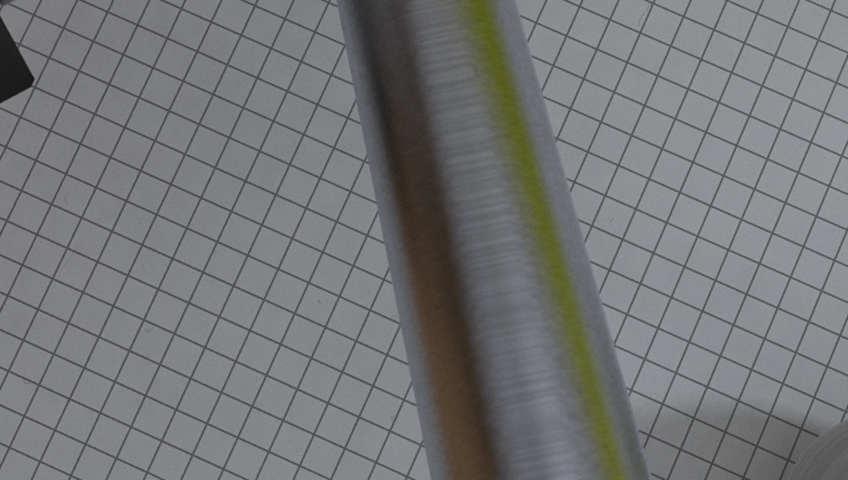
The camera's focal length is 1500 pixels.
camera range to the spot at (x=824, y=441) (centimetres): 44.3
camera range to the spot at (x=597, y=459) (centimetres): 26.4
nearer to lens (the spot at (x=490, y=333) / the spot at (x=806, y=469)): spot at (x=490, y=333)
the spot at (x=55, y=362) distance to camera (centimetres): 48.7
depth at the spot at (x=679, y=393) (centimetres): 48.6
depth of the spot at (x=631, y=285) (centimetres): 49.0
